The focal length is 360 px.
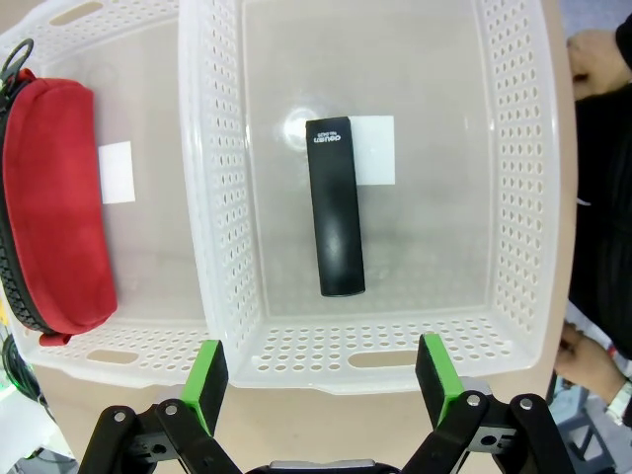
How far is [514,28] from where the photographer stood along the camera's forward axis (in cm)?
18.0

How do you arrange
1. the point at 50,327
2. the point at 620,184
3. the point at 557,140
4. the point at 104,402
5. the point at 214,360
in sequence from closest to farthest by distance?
the point at 214,360
the point at 557,140
the point at 50,327
the point at 620,184
the point at 104,402

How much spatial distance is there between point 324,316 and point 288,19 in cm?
23.4

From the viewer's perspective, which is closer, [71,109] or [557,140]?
[557,140]

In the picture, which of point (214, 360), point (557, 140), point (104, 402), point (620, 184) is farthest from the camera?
point (104, 402)

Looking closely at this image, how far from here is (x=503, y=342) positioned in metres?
0.227

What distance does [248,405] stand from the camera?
12.29 inches

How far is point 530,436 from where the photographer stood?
0.071 m

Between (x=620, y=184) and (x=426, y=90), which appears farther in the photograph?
(x=620, y=184)

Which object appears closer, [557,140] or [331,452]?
[557,140]

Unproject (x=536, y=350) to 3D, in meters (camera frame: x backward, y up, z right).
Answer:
(-0.202, -0.071, 0.148)

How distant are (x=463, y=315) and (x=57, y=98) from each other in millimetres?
364

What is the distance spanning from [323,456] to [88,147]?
1.190 feet

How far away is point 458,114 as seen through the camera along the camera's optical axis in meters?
0.240

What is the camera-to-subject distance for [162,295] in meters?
0.289

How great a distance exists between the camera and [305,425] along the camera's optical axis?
1.027 ft

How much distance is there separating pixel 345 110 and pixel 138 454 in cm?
23.9

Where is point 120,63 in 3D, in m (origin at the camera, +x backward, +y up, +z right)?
(-0.245, 0.153, -0.165)

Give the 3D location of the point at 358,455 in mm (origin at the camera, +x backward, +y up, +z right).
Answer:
(-319, -214, 43)

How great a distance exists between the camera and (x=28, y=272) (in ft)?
0.626

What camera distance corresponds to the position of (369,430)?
31.0cm

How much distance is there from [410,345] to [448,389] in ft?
0.488

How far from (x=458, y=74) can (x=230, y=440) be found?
394 millimetres
